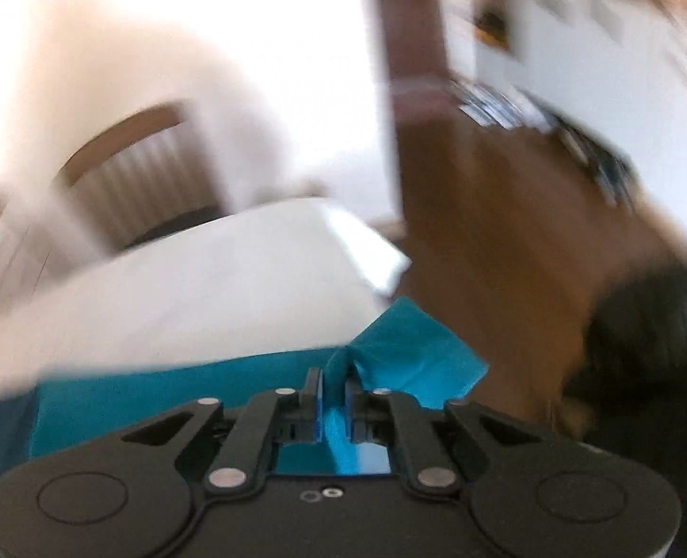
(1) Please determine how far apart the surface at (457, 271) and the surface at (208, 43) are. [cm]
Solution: 107.6 cm
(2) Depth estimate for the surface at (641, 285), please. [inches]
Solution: 14.3 in
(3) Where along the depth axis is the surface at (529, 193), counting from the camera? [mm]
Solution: 1451 mm
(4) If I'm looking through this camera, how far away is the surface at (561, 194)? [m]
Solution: 1.416 m
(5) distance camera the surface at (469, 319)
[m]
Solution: 1.089 m
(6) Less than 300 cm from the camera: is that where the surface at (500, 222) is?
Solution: Yes
